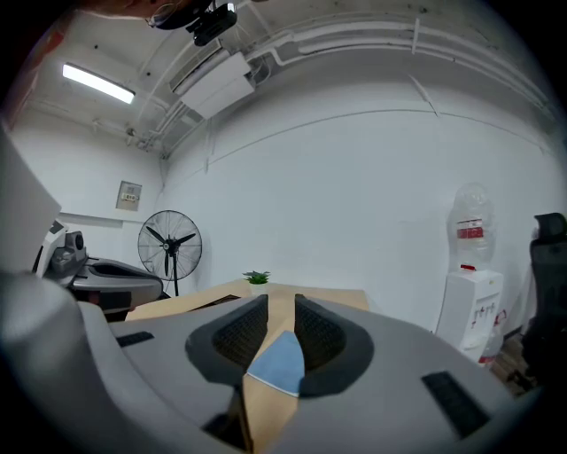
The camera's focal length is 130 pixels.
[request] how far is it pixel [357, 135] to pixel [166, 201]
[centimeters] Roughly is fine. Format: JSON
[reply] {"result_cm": 312}
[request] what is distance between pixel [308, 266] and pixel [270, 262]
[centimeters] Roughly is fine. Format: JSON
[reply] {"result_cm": 31}
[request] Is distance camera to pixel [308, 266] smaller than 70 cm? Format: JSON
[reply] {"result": false}
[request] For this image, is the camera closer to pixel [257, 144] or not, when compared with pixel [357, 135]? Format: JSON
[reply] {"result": false}
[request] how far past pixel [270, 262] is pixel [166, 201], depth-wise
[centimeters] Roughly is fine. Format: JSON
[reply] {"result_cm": 108}
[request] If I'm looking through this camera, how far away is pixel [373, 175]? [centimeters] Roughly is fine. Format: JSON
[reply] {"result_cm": 77}
